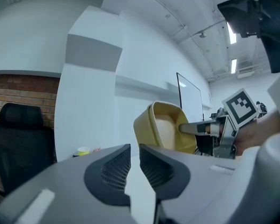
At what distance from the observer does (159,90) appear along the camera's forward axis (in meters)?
1.079

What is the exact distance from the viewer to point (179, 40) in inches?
64.50

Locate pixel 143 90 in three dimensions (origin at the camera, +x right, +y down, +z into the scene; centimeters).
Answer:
(5.0, -27.6, 100.2)

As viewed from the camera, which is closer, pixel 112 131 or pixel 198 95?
pixel 112 131

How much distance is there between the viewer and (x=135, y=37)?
0.816 meters

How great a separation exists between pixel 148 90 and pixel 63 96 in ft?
3.029

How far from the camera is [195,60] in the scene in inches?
93.51

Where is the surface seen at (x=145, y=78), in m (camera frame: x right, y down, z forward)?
(0.068, -0.368, 0.841)

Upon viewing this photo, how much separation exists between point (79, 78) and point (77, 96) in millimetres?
134

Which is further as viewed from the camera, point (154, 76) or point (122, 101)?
point (154, 76)

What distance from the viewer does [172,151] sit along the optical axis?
0.088 metres

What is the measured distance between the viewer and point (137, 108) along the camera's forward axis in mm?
939

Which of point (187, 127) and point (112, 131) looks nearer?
point (187, 127)

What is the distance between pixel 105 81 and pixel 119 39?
358mm

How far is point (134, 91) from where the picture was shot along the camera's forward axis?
3.024 feet

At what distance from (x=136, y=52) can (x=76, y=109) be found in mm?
865

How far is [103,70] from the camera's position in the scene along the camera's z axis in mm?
547
